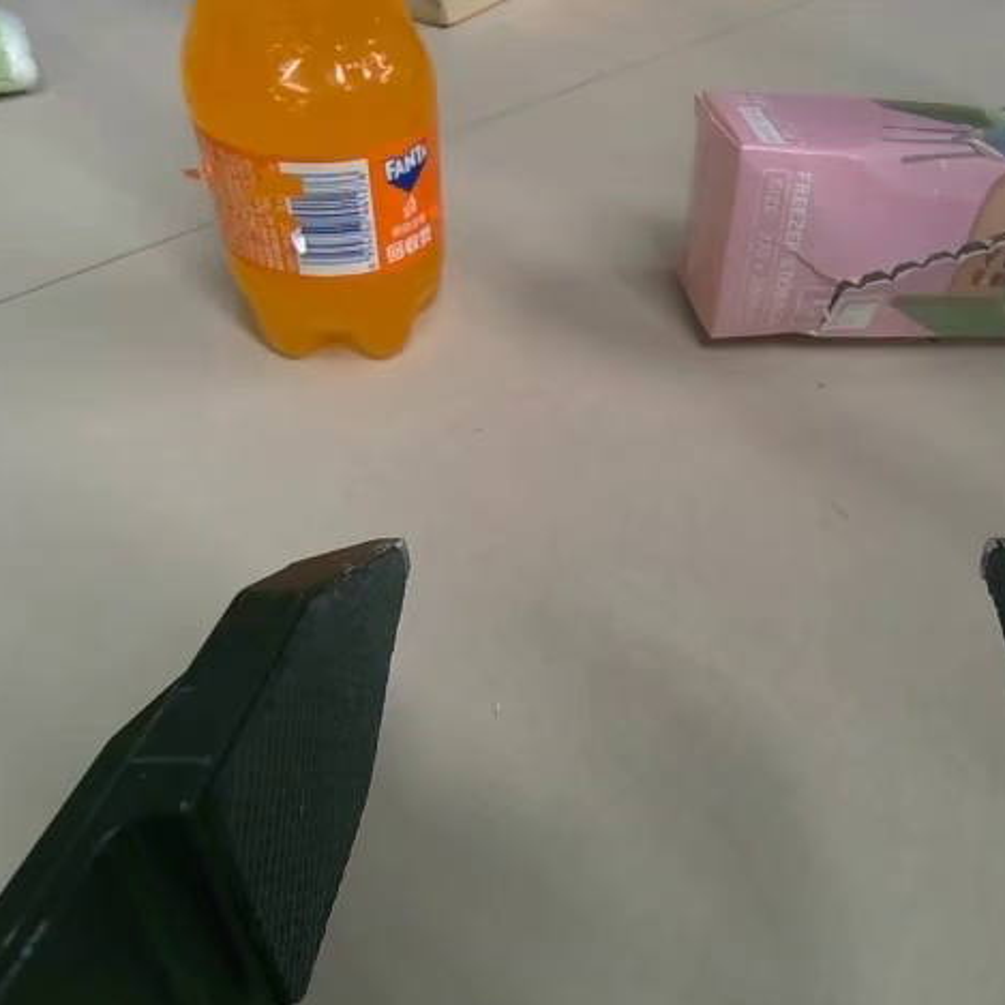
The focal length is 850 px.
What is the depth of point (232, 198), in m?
0.189
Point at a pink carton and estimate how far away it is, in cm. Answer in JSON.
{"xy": [849, 215], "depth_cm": 20.6}
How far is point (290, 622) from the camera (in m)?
0.072
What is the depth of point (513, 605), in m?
0.170
